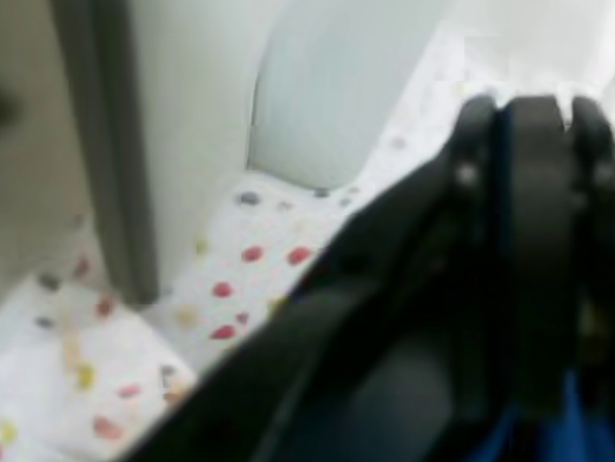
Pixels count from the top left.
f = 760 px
<question>Is the surface at <24, 422> nearer than 0.3 metres to the camera or not?</question>
<answer>no</answer>
<question>distance camera the surface at <276, 90></question>
<answer>0.485 metres</answer>
<question>Guess how far the surface at <580, 78> is from the lens.</question>
<answer>0.533 metres</answer>
<question>The surface at <55, 448> is how far from the surface at <363, 271>?</question>
<answer>0.326 metres</answer>
<question>Please report the distance between the lens and the surface at <55, 448>.</question>
<answer>0.379 metres</answer>
<question>How big is the depth gap between the surface at <74, 293> and the surface at <290, 373>?</question>
<answer>0.345 metres</answer>
